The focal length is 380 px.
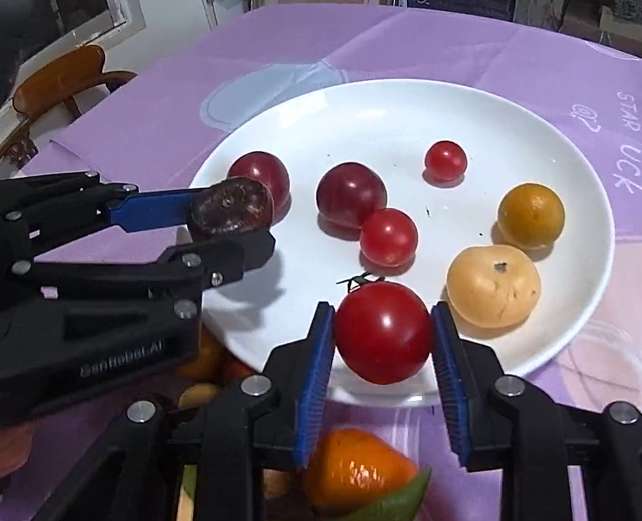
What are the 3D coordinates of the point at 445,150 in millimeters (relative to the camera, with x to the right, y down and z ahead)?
(79, -71, 229)

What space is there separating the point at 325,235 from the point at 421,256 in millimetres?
59

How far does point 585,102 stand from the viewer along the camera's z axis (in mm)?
295

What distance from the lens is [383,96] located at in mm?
288

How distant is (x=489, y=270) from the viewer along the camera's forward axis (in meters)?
0.16

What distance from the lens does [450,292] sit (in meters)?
0.17

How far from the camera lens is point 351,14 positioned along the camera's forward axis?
53.4 centimetres

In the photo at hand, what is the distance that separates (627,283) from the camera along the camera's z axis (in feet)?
0.58

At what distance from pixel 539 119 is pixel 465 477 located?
237 millimetres

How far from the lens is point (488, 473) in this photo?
0.14m

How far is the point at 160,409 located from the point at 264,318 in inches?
4.78

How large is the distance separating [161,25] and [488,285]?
1.49 metres

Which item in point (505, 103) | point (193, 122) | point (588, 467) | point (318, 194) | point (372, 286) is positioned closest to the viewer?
point (588, 467)

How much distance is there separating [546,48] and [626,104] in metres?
0.15

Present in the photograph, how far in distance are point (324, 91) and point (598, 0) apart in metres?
1.16

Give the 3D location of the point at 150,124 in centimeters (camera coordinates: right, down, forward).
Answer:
(-20.4, -15.0, 39.6)

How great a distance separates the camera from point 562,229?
0.578 feet

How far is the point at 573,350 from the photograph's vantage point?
0.17 metres

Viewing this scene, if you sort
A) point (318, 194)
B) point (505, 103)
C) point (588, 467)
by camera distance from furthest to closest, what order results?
point (505, 103), point (318, 194), point (588, 467)

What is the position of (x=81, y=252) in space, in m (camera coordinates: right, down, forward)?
(-0.205, -0.001, 0.280)

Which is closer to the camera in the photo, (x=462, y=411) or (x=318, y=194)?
(x=462, y=411)

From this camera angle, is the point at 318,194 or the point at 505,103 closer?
the point at 318,194

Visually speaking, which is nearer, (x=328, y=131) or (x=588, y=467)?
(x=588, y=467)
